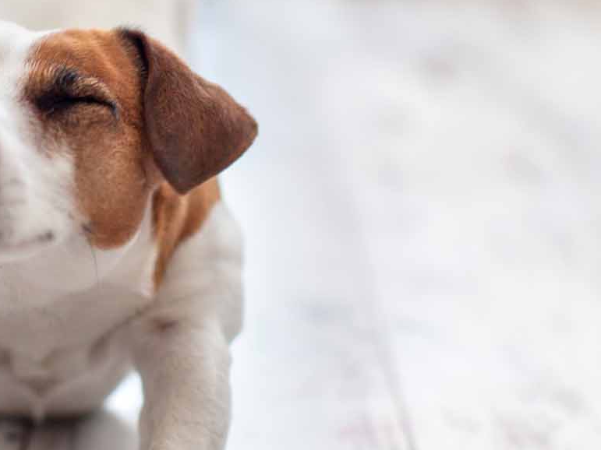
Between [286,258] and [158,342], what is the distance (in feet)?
2.02

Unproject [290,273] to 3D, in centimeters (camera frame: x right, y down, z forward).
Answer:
(-1, 6, 175)

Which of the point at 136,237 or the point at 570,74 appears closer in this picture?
the point at 136,237

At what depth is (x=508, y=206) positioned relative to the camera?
2023 millimetres

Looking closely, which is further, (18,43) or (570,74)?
(570,74)

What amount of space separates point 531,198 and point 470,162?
180 mm

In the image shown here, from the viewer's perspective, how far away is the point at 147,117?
3.50 ft

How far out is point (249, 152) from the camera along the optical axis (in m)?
2.25

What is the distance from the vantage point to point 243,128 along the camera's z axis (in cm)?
110

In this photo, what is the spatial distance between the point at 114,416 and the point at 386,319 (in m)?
0.38

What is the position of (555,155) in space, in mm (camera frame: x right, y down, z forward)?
(376, -105, 2271)

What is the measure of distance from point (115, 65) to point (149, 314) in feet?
0.73

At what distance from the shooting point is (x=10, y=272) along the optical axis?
3.51 ft

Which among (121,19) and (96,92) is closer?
(96,92)

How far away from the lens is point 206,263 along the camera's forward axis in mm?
1219

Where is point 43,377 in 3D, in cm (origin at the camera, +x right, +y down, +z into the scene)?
(-22, 13, 124)

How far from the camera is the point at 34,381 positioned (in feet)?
4.10

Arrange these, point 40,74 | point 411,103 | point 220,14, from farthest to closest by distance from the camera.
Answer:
point 220,14, point 411,103, point 40,74

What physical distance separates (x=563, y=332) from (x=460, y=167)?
0.62 m

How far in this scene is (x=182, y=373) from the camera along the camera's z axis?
3.77ft

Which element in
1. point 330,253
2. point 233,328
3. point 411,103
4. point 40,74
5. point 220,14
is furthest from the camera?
point 220,14

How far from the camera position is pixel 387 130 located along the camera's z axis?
2.37 meters

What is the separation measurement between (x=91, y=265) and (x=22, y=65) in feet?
0.51
